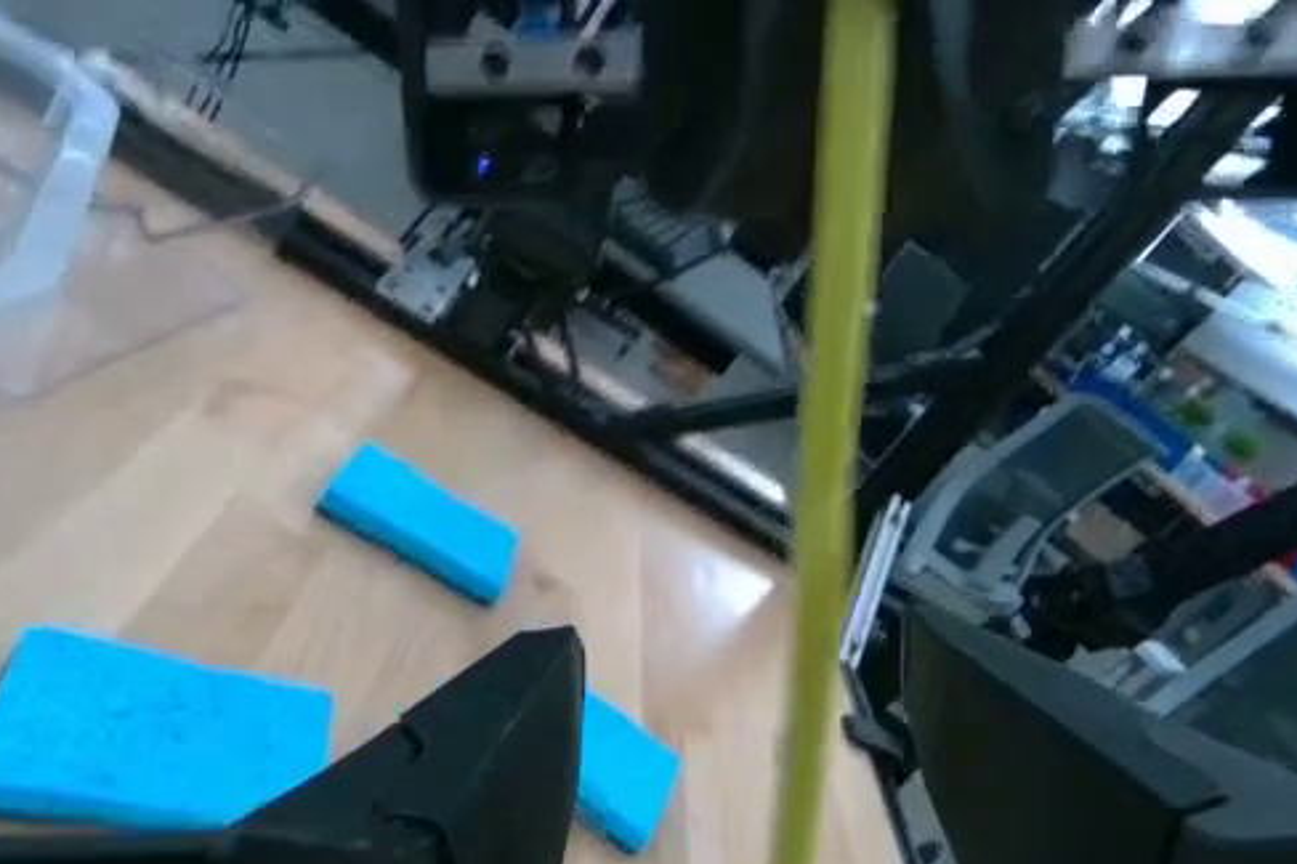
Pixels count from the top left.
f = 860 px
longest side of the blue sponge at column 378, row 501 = 10.5 cm
